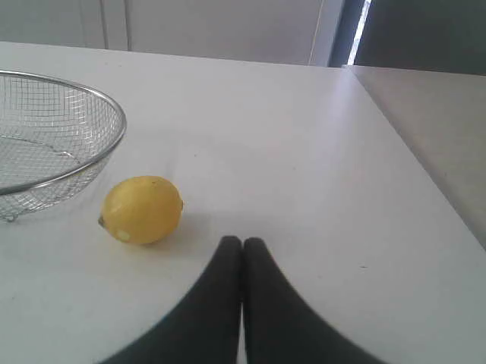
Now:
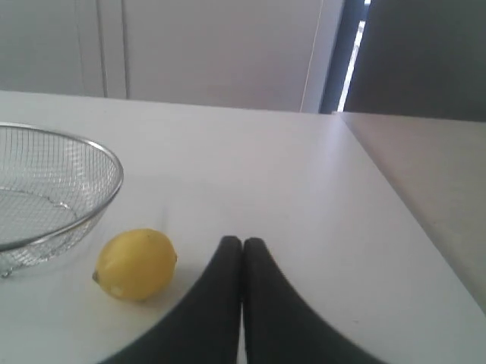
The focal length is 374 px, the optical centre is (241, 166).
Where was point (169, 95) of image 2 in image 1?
[172, 47]
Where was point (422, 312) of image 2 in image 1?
[428, 261]
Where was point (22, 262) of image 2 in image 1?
[27, 207]
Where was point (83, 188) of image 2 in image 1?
[86, 137]
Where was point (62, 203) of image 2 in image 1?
[65, 152]
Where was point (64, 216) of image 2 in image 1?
[68, 164]
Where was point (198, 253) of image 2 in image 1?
[204, 203]
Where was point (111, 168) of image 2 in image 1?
[113, 117]
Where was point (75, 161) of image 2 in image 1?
[77, 110]
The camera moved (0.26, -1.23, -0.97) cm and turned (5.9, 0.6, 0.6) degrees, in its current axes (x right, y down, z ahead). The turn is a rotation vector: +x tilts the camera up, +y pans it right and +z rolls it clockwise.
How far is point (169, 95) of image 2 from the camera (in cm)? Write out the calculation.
Match in image 1: (172, 47)
Lens distortion: small
Without the rotation = (172, 47) rotated by (-5.9, -0.6, -0.6) degrees = (169, 89)
Parallax in y = 89 − 95 = -6 px, too small to triangulate
Depth by eye ≈ 101.4 cm
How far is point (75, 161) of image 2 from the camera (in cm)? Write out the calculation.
Match in image 1: (77, 110)
Lens distortion: small
Without the rotation = (77, 110) rotated by (-5.9, -0.6, -0.6) degrees = (74, 150)
Parallax in y = 150 − 161 = -11 px
Pixels from centre = 150 − 166 = -16 px
Depth = (focal length × move down − pixels from centre × move ahead) ÷ parallax = (374 × (-1.23) − (-16) × (-0.97)) ÷ (-11) = (-460.02 − 15.52) ÷ (-11) = -475.54 ÷ (-11) = 43.2 cm
